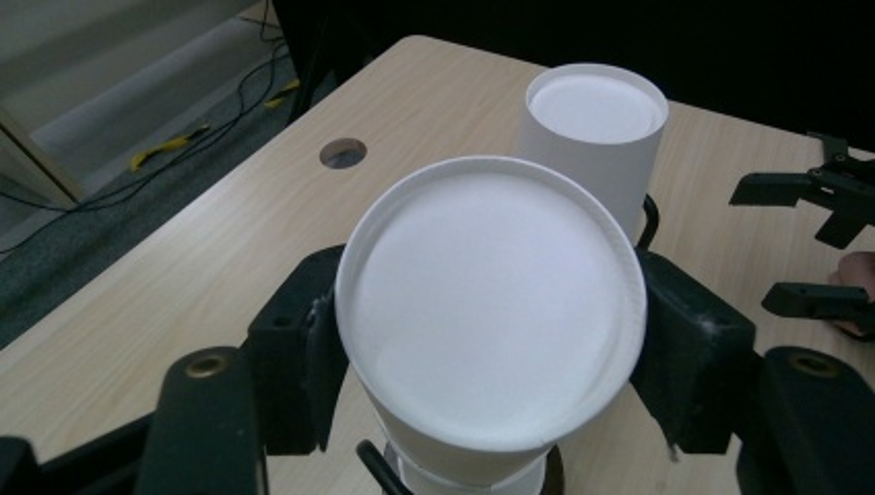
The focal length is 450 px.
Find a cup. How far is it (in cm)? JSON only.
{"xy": [597, 108], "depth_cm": 16.8}
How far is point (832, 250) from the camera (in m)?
0.363
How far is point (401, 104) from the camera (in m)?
0.514
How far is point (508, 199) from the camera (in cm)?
8.7
